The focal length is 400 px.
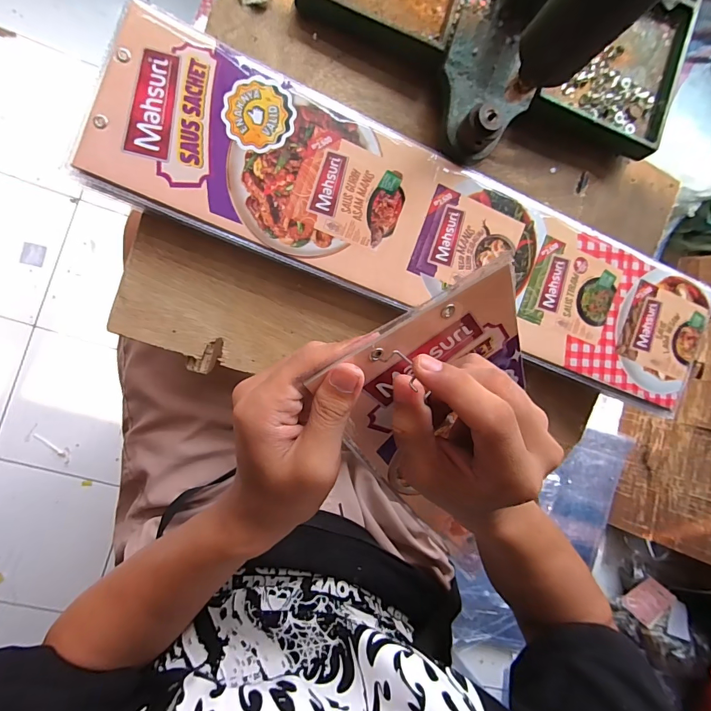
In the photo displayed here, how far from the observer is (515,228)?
0.359 metres

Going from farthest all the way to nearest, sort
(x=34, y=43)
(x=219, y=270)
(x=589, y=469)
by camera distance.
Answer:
(x=589, y=469) → (x=34, y=43) → (x=219, y=270)

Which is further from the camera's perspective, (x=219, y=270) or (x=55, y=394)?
(x=55, y=394)

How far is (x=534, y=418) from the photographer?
196 millimetres

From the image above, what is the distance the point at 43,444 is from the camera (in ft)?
3.070

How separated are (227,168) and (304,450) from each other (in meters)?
0.227

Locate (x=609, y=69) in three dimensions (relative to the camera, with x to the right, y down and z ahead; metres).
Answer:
(0.239, -0.271, 0.376)

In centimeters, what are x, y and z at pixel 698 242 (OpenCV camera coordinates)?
(101.7, -33.7, 120.2)

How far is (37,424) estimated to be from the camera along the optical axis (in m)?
0.938

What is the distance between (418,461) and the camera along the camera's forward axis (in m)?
0.213

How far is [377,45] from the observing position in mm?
335

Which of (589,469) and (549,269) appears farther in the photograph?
(589,469)

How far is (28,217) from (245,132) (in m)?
0.949

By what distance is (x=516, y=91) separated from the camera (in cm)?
26.6

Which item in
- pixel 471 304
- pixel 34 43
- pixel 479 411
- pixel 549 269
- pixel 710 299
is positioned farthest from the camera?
pixel 34 43

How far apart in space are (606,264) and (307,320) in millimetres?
288

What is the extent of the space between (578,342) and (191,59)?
0.404m

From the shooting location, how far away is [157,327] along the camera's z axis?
0.322 m

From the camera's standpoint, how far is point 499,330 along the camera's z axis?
0.801ft

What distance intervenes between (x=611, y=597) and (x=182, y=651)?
146.9cm

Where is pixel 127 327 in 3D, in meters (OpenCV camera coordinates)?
(-0.187, -0.023, 0.317)

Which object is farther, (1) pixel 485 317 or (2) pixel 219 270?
(2) pixel 219 270

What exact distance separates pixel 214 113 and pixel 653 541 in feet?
4.905
